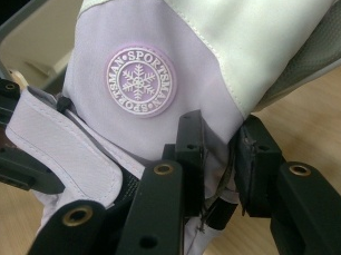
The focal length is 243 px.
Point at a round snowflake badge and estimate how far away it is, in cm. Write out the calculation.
Position in the image: (141, 81)
Edges: (107, 81), (173, 81)
Apparent size = 173 - 107 = 66 px
Real size: about 2.5 cm
Distance = focal length * real size / apparent size = 243 * 2.5 / 66 = 9.2 cm
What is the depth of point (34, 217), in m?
0.27
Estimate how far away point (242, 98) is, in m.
0.09
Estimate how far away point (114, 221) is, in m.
0.06
